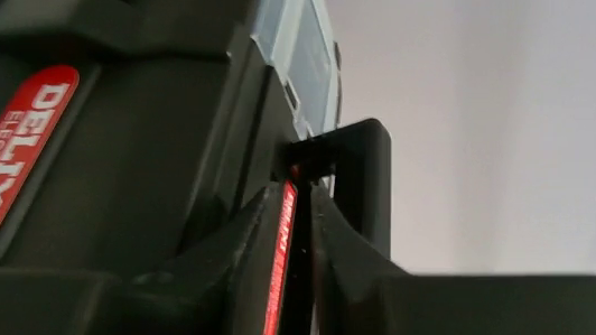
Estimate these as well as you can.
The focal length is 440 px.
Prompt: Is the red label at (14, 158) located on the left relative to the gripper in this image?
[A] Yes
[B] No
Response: A

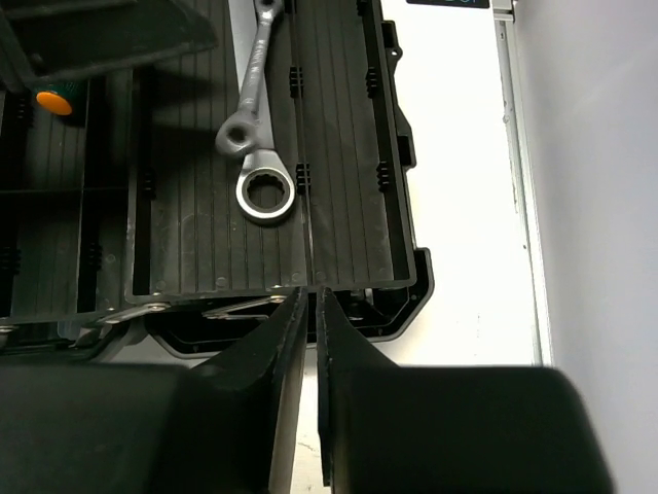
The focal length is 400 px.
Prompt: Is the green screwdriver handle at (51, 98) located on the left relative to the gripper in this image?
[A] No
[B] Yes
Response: B

